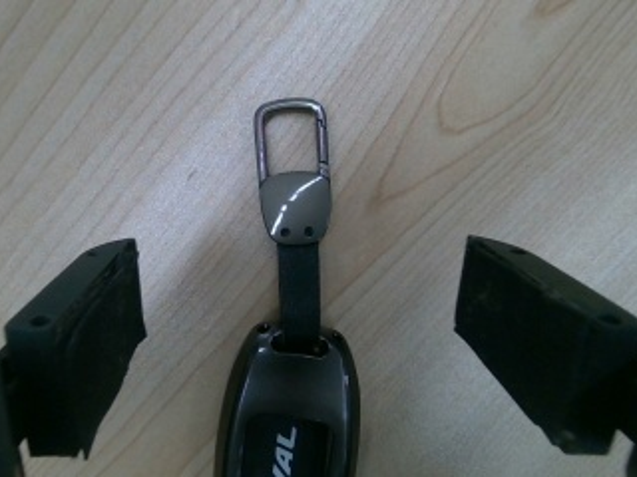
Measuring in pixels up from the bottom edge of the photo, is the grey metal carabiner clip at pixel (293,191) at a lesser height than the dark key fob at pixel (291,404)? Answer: No.
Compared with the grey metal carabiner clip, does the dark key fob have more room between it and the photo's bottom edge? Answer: No.
